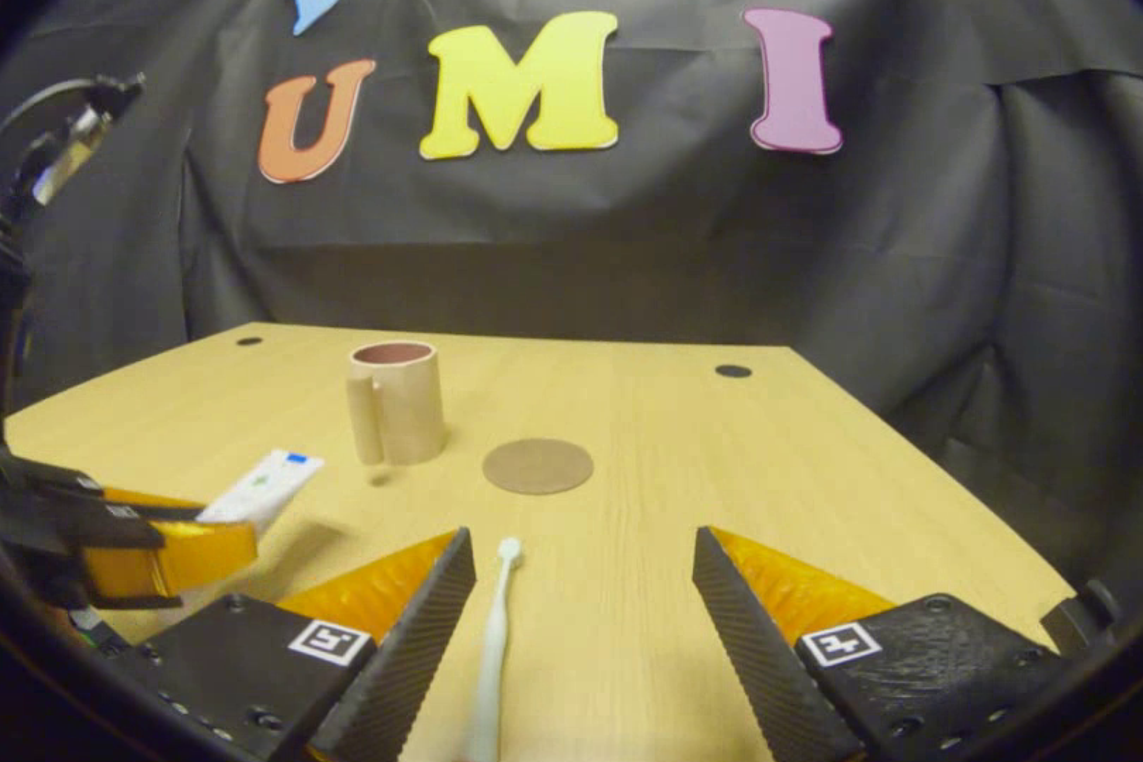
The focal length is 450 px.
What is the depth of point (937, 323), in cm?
61.0
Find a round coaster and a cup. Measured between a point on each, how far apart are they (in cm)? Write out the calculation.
Round coaster: pixel (534, 466), depth: about 35.5 cm
Cup: pixel (395, 392), depth: about 32.7 cm
Difference in the image plane: about 12.7 cm
Depth difference = 35.5 - 32.7 = 2.8 cm
Straight-line distance = sqrt(difference in the image plane^2 + depth difference^2) = sqrt(12.7^2 + 2.8^2) = 13.0 cm
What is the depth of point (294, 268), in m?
0.809
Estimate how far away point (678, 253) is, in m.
0.719
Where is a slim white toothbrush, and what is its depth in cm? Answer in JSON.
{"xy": [496, 618], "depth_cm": 17.9}
